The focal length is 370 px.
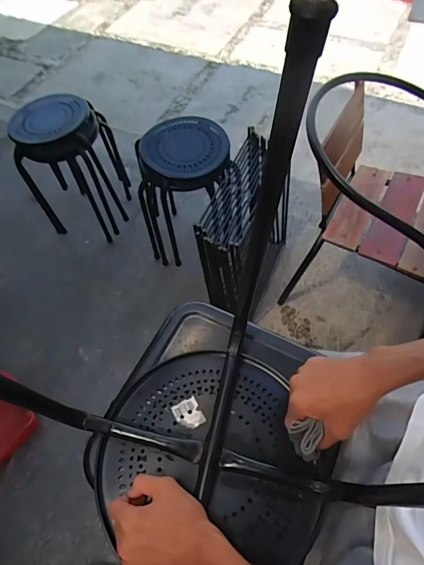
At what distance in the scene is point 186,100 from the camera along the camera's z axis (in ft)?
8.100

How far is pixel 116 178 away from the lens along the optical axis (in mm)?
1723

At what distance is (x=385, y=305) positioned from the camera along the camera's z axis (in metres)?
1.420

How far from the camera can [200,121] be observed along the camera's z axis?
1.248m

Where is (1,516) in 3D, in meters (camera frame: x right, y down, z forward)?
(-0.614, 0.680, 1.085)

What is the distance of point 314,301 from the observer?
1.442m

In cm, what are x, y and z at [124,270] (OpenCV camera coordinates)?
(-36.9, -5.0, 157.3)

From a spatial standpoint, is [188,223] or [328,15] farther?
[188,223]

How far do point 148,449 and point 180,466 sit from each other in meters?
0.047

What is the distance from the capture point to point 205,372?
0.538 metres

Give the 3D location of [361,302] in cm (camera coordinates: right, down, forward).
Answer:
(57.7, 7.6, 143.6)

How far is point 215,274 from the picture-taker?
116.3cm

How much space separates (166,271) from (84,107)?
663mm

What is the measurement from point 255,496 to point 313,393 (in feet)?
0.494

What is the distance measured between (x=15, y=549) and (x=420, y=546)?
113.2cm

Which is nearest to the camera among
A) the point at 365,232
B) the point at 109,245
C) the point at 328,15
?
the point at 328,15

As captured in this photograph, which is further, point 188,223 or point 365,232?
point 188,223

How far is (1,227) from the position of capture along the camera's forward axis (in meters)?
1.672

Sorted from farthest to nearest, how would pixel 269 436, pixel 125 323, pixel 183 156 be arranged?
pixel 125 323, pixel 183 156, pixel 269 436

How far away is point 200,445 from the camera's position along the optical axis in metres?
0.475

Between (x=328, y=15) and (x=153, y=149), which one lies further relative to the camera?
(x=153, y=149)

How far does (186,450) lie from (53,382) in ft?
3.438

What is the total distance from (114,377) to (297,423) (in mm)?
1021
